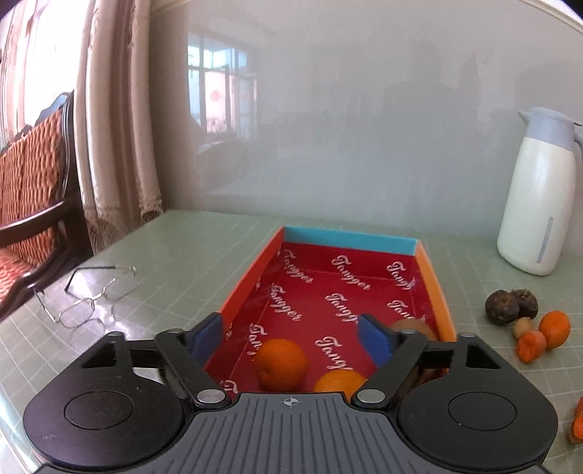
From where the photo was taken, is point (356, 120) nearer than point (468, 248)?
No

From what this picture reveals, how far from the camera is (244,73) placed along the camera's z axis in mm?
457

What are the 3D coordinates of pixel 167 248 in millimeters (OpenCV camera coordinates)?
(-199, -5, 406)

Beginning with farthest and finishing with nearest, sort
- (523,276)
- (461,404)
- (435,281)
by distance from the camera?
(523,276) → (435,281) → (461,404)

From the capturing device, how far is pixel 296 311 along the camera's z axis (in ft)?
0.903

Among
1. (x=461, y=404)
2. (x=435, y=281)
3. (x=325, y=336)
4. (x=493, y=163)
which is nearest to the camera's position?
(x=461, y=404)

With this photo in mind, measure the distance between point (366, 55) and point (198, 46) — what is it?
36.2cm

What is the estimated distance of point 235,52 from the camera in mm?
440

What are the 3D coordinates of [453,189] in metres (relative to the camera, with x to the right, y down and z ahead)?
(0.298, -0.116, 0.428)

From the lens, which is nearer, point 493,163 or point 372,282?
point 372,282

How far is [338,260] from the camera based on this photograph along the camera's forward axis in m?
0.332

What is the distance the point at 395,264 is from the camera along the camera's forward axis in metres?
0.316

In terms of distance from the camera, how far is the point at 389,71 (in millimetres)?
379

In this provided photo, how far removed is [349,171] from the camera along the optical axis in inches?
19.02

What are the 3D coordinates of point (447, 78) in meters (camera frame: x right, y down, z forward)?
(0.273, -0.303, 0.347)

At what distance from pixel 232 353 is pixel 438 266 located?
0.304 m

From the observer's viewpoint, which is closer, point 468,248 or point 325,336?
point 325,336

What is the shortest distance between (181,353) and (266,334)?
170 millimetres

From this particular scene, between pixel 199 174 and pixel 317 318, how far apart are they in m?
0.468

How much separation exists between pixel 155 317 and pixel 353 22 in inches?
21.89

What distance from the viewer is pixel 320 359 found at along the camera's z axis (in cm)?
21.8

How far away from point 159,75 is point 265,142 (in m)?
0.344

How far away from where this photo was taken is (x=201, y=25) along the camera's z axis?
42.5cm
